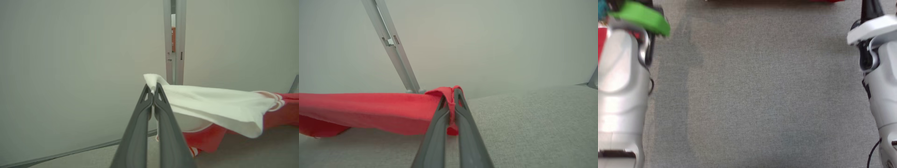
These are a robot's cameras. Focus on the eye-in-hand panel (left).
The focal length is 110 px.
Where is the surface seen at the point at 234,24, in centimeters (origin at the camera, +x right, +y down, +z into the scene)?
(35.6, -23.2, 46.4)

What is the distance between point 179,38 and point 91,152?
0.472 metres

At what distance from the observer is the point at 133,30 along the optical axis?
0.421m

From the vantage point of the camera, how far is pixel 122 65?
0.466 meters

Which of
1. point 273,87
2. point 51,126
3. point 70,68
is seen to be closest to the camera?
point 70,68

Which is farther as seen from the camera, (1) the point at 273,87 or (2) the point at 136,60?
(1) the point at 273,87

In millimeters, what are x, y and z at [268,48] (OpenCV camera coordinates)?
(595, -158, 543)

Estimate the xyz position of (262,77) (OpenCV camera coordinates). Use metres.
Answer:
(0.629, -0.015, 0.614)

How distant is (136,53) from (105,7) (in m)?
0.185

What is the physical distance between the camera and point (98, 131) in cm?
57.7

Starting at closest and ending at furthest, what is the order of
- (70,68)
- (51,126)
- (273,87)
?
(70,68), (51,126), (273,87)

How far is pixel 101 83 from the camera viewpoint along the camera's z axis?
0.479 metres

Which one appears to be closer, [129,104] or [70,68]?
[70,68]

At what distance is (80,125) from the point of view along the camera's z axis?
544mm

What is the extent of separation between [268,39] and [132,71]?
0.659 metres

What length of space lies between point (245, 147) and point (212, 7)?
0.461 m

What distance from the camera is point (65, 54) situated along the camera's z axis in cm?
41.1

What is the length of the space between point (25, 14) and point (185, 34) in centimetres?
55.4

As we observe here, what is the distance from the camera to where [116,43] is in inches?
16.85

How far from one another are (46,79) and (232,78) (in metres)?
0.839

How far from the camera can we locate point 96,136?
1.923 feet

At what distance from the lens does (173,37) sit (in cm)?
45.6
